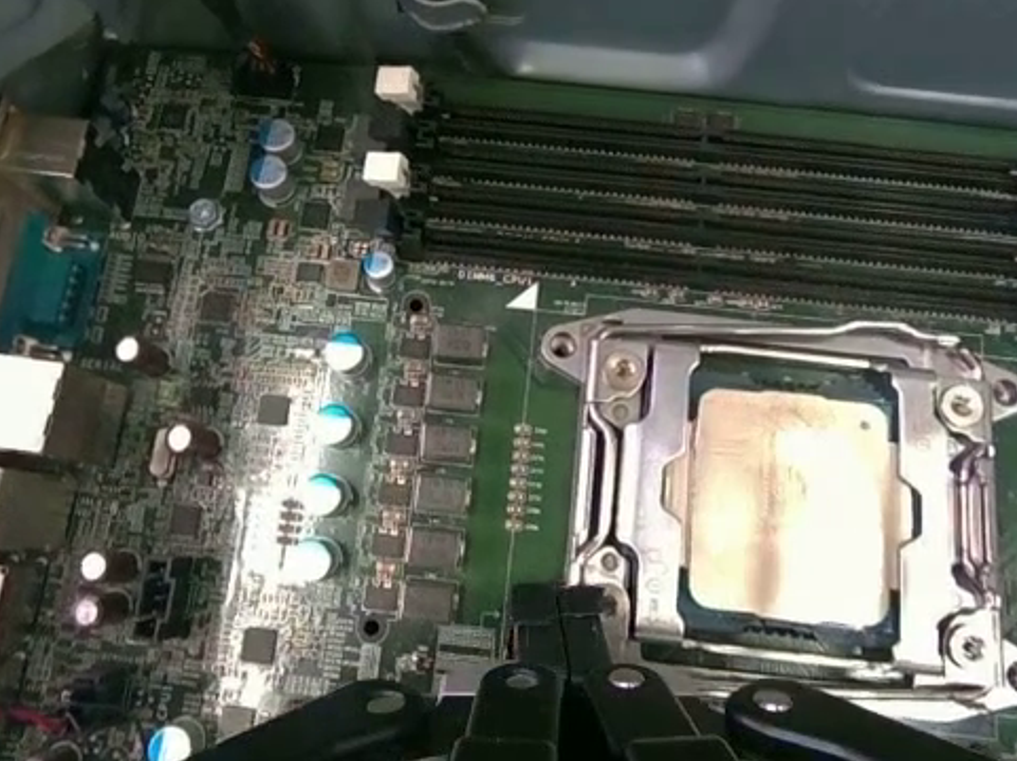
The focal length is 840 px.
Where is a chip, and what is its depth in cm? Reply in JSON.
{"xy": [428, 599], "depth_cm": 16.1}
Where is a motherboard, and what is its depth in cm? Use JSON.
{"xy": [371, 396], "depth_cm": 17.6}
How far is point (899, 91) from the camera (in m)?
0.19
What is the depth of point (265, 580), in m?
0.17
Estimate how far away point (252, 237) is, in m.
0.19
